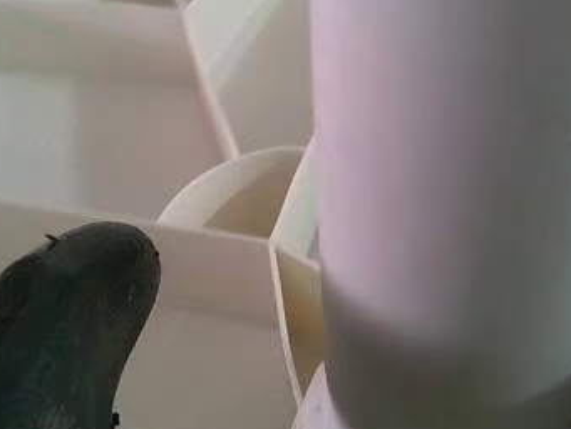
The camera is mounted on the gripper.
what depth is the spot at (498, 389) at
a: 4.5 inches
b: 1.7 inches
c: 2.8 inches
c: 2.8 inches
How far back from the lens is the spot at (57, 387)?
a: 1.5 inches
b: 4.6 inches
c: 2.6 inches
c: 2.6 inches
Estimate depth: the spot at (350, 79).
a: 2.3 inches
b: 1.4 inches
a: 2.3 inches
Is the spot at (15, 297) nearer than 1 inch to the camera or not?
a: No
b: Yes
a: No
